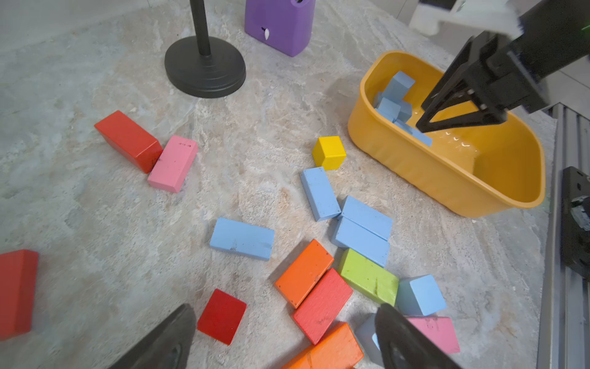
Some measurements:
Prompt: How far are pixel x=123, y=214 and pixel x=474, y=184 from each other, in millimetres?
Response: Estimated: 365 mm.

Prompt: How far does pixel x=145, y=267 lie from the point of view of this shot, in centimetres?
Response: 18.7 cm or so.

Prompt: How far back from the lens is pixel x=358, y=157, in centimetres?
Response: It's roughly 28.4 cm from the lens.

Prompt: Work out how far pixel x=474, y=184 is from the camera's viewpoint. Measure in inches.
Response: Estimated at 8.8 in.

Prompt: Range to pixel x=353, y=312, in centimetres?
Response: Approximately 20.2 cm.

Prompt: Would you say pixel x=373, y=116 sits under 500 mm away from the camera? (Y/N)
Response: Y.

